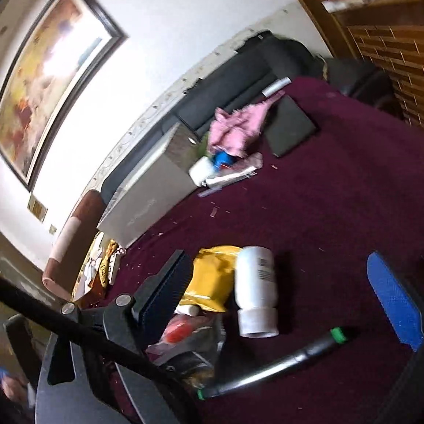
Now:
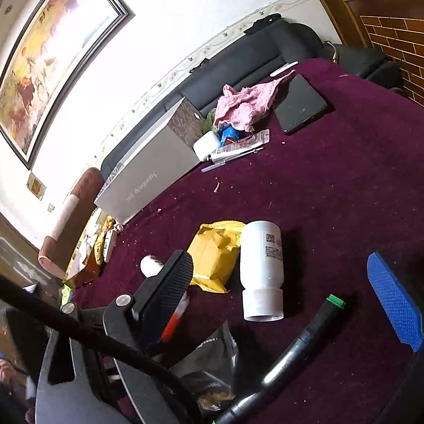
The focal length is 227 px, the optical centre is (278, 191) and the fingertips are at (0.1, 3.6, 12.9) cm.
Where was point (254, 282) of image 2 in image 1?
[248, 303]
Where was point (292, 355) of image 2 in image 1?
[285, 366]
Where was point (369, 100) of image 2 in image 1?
[355, 119]
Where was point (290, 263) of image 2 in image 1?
[283, 285]
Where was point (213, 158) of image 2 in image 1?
[208, 183]
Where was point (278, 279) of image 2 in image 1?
[271, 299]
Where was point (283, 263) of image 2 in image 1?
[277, 285]
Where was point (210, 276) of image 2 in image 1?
[210, 296]
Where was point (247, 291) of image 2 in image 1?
[242, 311]
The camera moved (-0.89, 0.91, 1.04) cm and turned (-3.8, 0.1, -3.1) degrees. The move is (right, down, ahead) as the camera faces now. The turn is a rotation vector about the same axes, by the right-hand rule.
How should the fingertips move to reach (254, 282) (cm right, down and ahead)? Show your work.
Match in image 1: (248, 303)
Lens distortion: too large to triangulate
Depth by eye ≈ 15.2 cm
Right of the camera ≈ -1.7 cm
Down from the camera ≈ 6.5 cm
Offset = (right, down, depth) - fingertips = (-1.7, 6.5, 15.2) - (0.1, 3.6, 12.9) = (-1.8, 2.9, 2.3) cm
Is that point where the fingertips would close? no
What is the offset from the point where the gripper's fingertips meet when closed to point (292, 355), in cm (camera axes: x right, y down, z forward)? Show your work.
Match in image 1: (285, 366)
Lens distortion: too large to triangulate
Depth by eye ≈ 11.9 cm
Right of the camera ≈ 0.9 cm
Down from the camera ≈ 10.7 cm
Offset = (right, down, depth) - fingertips = (0.9, 10.7, 11.9) - (0.1, 3.6, 12.9) = (0.8, 7.1, -1.0) cm
Is that point where the fingertips would close? no
